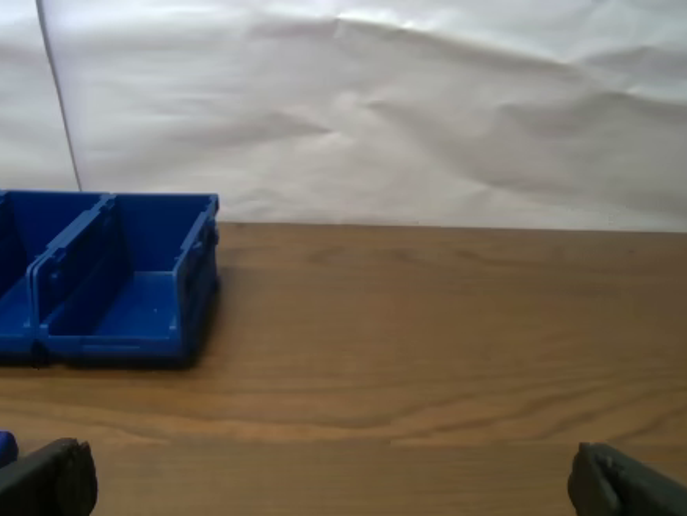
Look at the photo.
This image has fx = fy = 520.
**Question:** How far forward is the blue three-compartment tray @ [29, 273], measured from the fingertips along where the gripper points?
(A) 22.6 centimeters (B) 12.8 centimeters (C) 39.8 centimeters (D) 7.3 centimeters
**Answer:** (A)

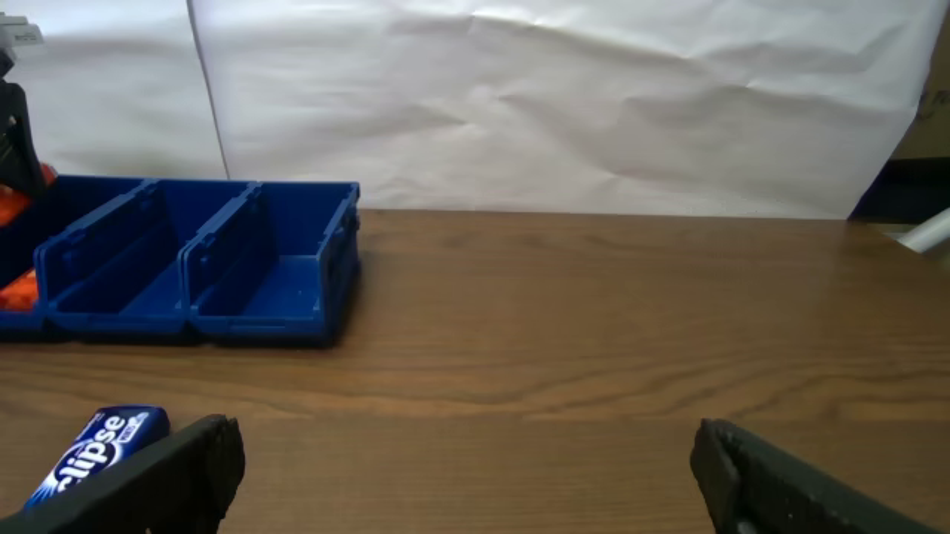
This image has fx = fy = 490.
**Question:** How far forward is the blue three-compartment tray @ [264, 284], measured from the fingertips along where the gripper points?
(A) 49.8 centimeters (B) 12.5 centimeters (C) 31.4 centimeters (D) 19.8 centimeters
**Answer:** (C)

